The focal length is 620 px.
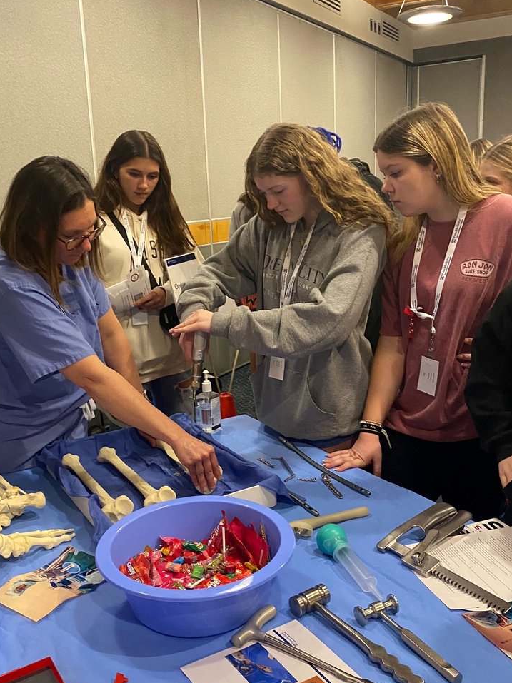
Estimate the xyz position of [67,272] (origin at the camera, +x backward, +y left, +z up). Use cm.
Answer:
(-166, 50, 18)

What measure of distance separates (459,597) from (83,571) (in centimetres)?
70

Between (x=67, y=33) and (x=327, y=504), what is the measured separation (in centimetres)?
270

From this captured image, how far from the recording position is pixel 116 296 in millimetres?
2500

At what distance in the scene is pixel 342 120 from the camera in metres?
5.85

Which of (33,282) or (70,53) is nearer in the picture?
(33,282)

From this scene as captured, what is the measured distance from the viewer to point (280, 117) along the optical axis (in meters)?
4.90

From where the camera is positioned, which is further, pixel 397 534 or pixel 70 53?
pixel 70 53

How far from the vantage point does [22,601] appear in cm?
110

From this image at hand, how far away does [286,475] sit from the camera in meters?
1.58

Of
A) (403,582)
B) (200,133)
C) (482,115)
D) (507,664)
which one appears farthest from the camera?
(482,115)

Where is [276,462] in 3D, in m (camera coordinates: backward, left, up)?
(-1.66, -0.06, -0.32)

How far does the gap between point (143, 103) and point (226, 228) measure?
114 centimetres

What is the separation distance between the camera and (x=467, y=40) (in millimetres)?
7013

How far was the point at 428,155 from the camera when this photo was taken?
1595 mm

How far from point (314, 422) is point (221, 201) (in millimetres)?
2925

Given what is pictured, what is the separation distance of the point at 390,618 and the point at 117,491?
703 mm

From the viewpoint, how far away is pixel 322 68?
5390 mm

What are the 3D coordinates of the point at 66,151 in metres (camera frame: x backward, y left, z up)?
(-3.11, 0.95, 0.95)

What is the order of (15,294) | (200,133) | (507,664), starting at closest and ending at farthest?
1. (507,664)
2. (15,294)
3. (200,133)

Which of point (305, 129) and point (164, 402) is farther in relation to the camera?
point (164, 402)

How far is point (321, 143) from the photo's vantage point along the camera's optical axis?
5.54 feet

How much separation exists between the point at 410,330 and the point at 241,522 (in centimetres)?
79
